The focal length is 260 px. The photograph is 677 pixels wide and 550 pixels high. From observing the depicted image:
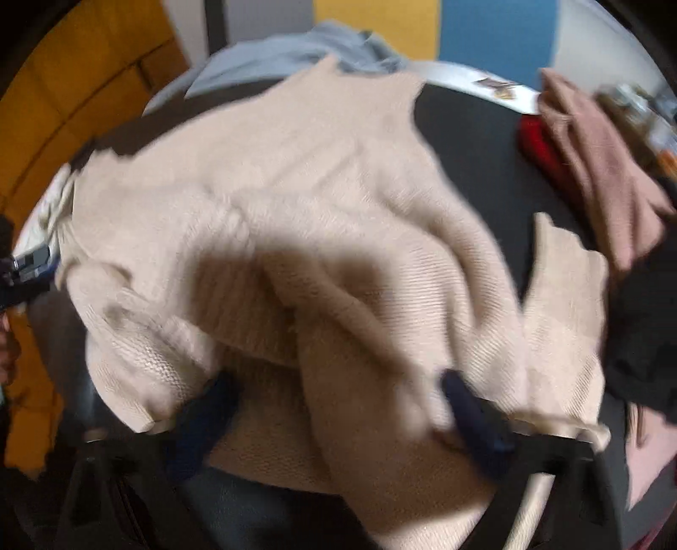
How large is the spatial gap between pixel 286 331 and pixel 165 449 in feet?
0.264

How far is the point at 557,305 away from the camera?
0.133 meters

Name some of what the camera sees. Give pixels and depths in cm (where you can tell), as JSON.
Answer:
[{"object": "dark table", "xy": [474, 140], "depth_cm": 19.6}, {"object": "beige knit sweater", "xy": [296, 203]}, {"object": "pink garment", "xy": [600, 169]}]

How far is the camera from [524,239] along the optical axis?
15.5cm

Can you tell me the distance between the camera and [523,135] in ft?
0.607

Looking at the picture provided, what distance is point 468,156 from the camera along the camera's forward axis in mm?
188

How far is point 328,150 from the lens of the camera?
17.7 cm

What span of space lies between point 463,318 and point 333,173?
0.419 feet

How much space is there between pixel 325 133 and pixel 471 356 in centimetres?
20.1

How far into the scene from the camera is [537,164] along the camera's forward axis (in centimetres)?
17.5

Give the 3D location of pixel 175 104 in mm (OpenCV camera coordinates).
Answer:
(-327, -387, 340)

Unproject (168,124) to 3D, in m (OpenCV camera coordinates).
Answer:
(-0.289, -0.292, 0.301)

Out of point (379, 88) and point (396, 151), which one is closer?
point (396, 151)

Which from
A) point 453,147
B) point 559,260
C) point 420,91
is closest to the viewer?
point 559,260

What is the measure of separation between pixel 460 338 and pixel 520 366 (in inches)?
1.22

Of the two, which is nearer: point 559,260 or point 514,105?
point 559,260

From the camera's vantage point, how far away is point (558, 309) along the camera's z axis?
0.132 meters

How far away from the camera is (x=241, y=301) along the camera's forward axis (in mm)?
127
